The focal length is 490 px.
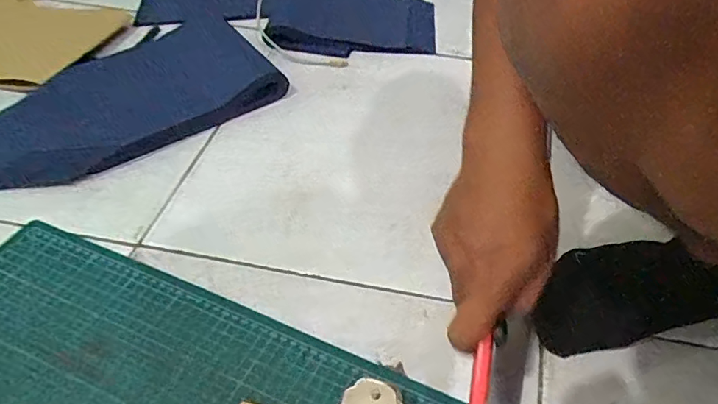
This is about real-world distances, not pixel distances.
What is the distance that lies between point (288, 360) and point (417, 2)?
0.61 metres

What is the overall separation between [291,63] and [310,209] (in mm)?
252

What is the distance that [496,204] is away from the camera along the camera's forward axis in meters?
0.31

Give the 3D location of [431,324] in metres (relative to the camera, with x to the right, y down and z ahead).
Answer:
(0.066, 0.110, 0.436)

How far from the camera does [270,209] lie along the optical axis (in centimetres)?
53.9

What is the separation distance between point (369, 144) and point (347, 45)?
0.19m

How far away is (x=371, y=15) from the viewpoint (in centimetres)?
76.2

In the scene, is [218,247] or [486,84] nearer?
[486,84]

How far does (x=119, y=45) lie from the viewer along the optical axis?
0.74 meters

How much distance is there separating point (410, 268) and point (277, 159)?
8.34 inches

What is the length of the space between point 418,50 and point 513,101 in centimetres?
45.1

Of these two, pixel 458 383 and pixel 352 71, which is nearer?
pixel 458 383

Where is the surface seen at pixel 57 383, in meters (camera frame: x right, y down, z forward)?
(-0.239, 0.147, 0.429)

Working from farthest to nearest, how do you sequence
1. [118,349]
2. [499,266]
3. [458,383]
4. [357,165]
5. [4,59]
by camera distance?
[4,59], [357,165], [118,349], [458,383], [499,266]

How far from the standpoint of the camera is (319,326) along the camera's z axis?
446 millimetres

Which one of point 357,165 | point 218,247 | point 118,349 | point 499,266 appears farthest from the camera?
point 357,165

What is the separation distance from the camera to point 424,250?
48.5 cm

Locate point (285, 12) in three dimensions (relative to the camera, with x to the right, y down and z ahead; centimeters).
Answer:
(-10.0, -27.0, 73.9)

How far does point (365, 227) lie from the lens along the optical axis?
0.52 meters

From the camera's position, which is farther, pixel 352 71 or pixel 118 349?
pixel 352 71

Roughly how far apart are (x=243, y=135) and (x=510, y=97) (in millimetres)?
379

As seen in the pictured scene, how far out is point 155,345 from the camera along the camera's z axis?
44.1cm

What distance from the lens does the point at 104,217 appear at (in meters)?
0.54
